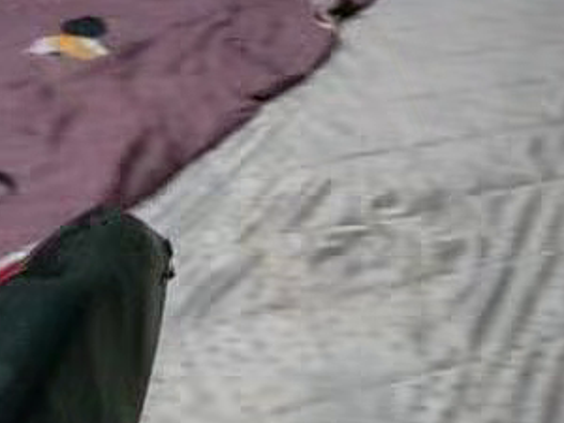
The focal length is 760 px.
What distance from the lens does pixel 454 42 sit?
1001mm

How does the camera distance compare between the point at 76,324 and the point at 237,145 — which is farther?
the point at 237,145

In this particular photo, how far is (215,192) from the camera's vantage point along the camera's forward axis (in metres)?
0.738

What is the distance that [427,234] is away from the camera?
26.82 inches

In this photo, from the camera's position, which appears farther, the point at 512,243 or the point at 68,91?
the point at 68,91

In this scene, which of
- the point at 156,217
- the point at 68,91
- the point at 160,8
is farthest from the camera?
the point at 160,8

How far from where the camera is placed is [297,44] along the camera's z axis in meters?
0.962

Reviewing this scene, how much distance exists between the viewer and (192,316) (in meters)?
0.603

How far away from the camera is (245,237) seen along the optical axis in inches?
26.84

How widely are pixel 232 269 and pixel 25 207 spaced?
18.6cm

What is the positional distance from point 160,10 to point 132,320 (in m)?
0.995

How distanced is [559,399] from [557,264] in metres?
0.154

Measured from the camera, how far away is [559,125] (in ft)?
2.730

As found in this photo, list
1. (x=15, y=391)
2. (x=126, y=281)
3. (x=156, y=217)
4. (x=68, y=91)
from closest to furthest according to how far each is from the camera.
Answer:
(x=15, y=391) < (x=126, y=281) < (x=156, y=217) < (x=68, y=91)

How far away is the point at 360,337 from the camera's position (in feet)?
1.903

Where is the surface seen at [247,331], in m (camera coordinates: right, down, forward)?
(-0.026, 0.092, 0.588)

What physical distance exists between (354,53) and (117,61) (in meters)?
0.289

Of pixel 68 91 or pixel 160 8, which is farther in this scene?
pixel 160 8

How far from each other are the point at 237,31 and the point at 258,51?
5.5cm

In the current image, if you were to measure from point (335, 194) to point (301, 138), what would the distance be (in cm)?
10.7

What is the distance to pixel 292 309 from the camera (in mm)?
607

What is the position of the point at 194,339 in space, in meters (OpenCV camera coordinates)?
(-0.065, 0.097, 0.584)

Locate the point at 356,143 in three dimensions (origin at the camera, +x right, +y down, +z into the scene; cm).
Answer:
(7.8, -7.0, 80.3)
